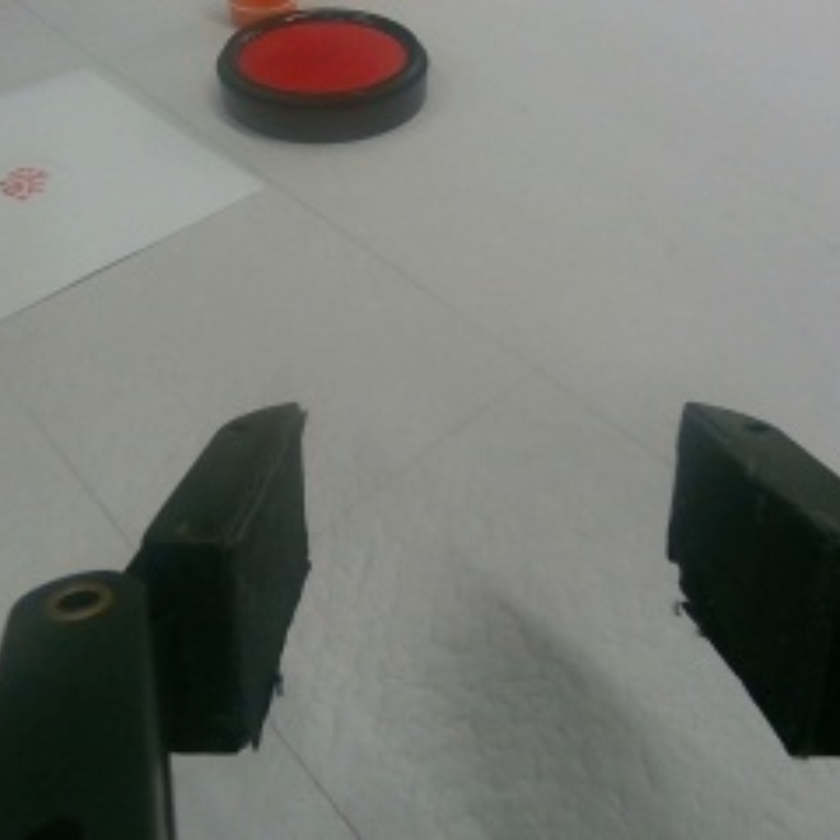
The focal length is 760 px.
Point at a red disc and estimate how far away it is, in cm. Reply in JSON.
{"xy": [316, 57], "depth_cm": 24.9}
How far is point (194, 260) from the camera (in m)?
0.20
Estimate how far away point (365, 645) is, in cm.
13.2
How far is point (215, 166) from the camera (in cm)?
22.8
